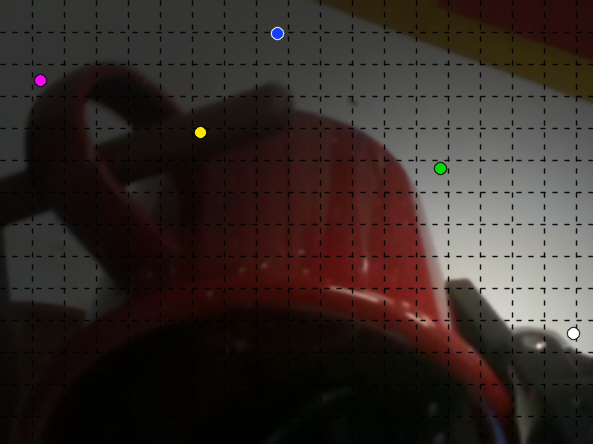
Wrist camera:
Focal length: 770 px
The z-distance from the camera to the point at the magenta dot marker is 41 cm.
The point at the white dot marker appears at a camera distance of 35 cm.
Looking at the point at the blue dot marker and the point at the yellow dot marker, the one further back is the point at the blue dot marker.
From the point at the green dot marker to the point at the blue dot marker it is 15 cm.
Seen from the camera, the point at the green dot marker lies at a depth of 42 cm.
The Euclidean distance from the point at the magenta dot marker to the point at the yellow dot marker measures 30 cm.
